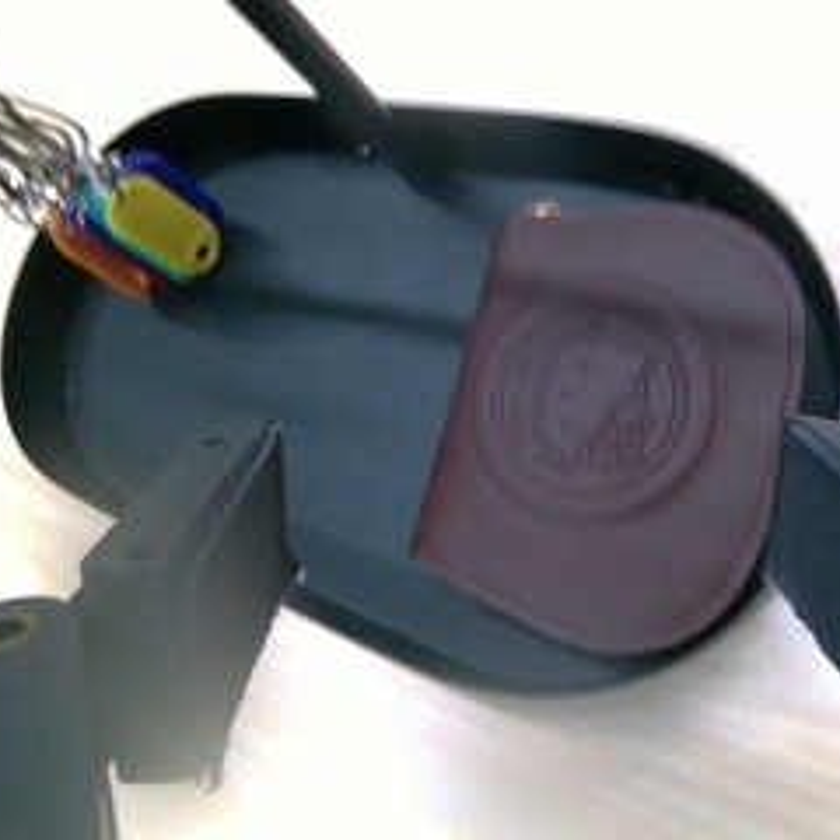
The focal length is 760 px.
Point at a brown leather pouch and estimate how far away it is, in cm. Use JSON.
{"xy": [614, 435], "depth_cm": 17.9}
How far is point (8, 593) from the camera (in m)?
0.293
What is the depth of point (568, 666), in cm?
19.9
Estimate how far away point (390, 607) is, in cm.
22.5
